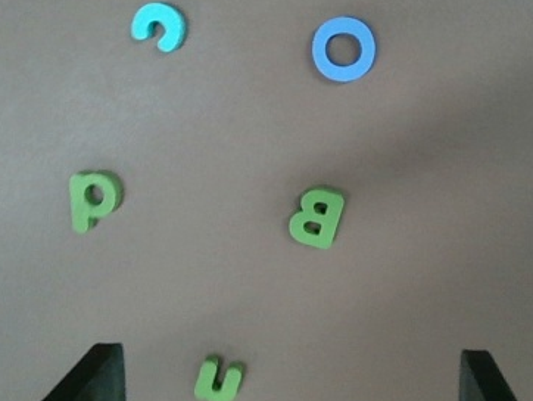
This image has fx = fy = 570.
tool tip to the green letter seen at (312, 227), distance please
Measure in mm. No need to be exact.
155 mm.

